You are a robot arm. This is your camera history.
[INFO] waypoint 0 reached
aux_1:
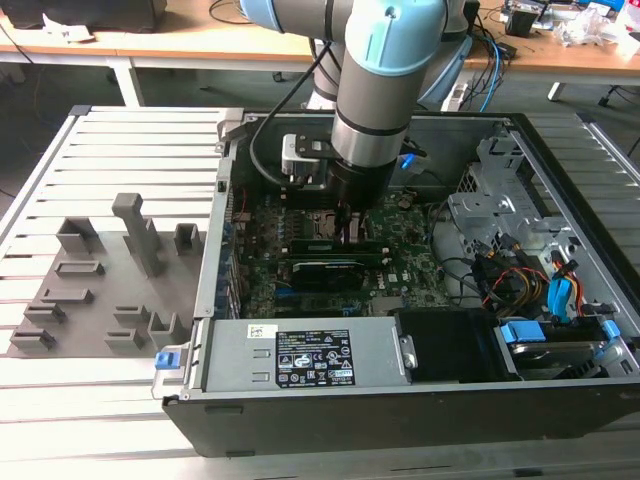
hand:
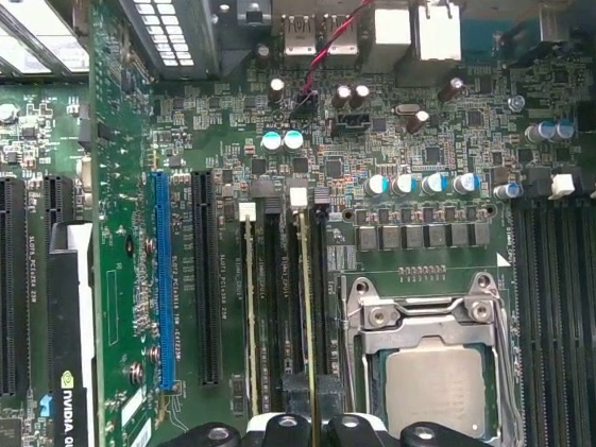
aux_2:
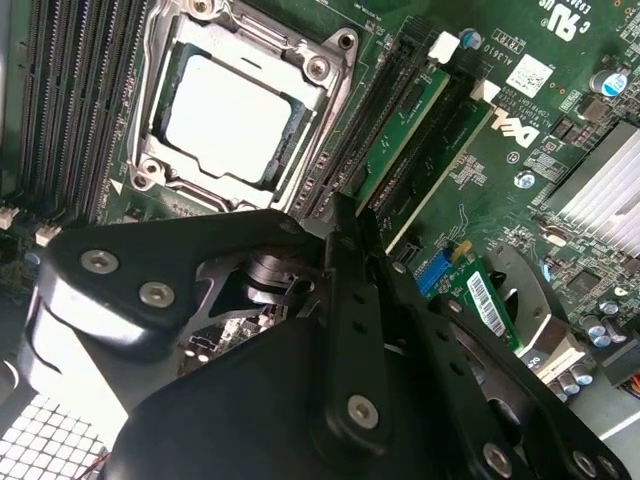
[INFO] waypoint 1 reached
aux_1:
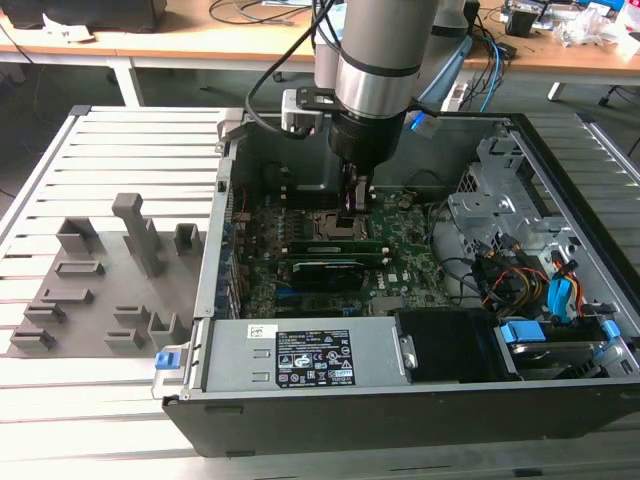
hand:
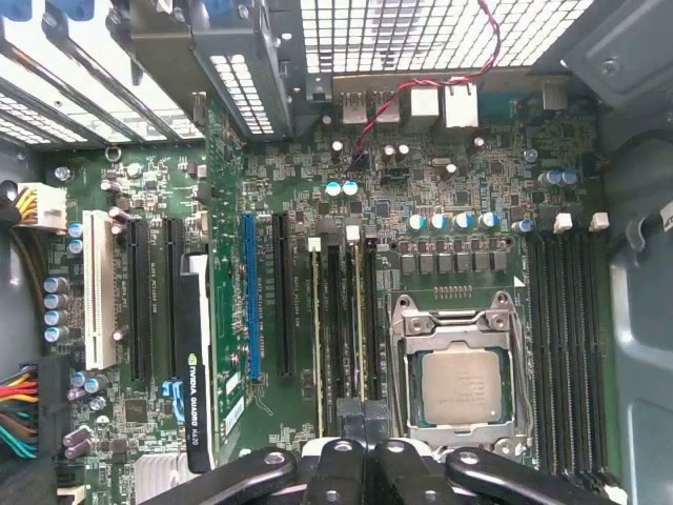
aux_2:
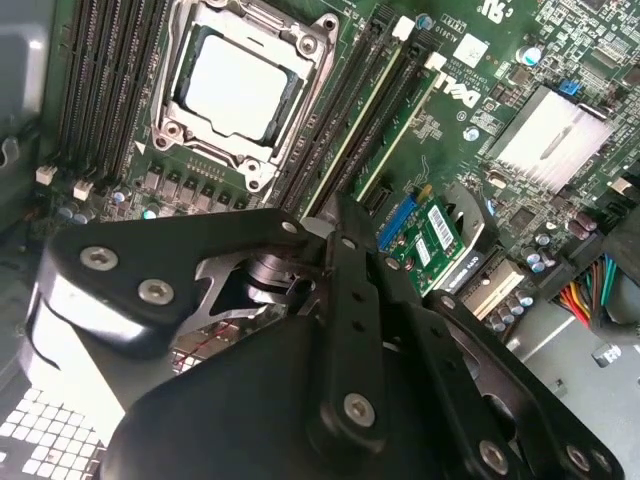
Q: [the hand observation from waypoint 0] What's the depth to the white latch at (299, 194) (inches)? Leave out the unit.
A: 6.6
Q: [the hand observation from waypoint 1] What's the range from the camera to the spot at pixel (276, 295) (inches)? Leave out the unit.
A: 9.2
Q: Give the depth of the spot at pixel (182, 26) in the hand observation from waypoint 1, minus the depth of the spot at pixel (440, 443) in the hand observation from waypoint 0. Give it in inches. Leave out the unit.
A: 1.3
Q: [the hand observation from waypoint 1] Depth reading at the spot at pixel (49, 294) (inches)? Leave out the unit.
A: 9.0
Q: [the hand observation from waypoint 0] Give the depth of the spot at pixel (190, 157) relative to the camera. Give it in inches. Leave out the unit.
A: 7.3
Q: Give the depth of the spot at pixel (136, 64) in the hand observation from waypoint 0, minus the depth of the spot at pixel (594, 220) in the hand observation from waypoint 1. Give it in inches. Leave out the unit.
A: -2.9
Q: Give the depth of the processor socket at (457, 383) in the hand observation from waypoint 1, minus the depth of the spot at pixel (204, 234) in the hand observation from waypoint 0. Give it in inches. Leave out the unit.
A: 2.0
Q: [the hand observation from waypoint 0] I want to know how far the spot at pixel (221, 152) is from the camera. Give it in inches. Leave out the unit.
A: 7.3
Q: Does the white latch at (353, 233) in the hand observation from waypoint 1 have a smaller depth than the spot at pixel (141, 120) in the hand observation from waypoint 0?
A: no
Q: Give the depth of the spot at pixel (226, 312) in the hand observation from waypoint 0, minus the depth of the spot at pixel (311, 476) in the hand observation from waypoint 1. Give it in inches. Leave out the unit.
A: 3.2
